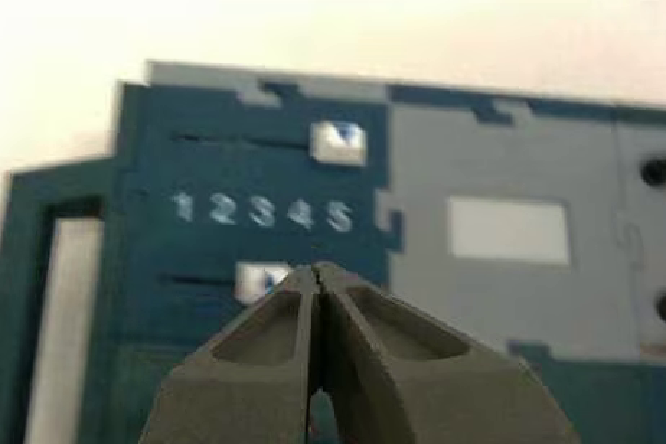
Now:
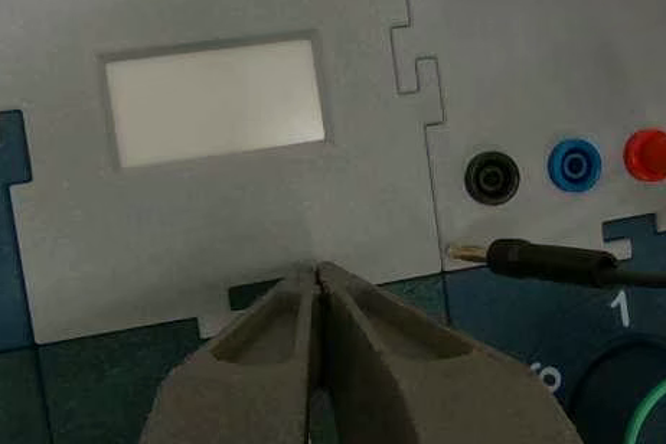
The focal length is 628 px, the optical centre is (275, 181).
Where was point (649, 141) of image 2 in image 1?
out of view
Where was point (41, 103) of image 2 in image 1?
[413, 210]
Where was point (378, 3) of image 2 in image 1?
[605, 192]
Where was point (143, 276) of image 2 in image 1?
[458, 322]
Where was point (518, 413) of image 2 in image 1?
on the gripper
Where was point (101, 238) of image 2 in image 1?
[437, 294]
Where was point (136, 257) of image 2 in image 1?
[455, 310]
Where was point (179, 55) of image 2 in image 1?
[491, 200]
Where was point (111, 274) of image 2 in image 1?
[440, 317]
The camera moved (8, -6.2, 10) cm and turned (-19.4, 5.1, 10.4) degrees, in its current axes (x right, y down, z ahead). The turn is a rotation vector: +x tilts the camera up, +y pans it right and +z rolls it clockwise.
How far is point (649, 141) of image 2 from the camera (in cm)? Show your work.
Same point in image 1: out of view, so can't triangulate
Depth: about 15.8 cm
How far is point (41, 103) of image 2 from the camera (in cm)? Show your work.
Same point in image 1: (413, 210)
Lens distortion: small
With the camera's turn undone = (413, 210) rotated by (19.4, -5.1, -10.4) degrees = (344, -28)
Disparity in x = 344 - 41 = 303 px
Pixels from centre = 344 - 275 = 69 px
Depth = (focal length * move right - pixels from centre * move ahead) / disparity = (628 * 8 - 69 * 10) / 303 = (5024 - 690) / 303 = 4334 / 303 = 14.3 cm
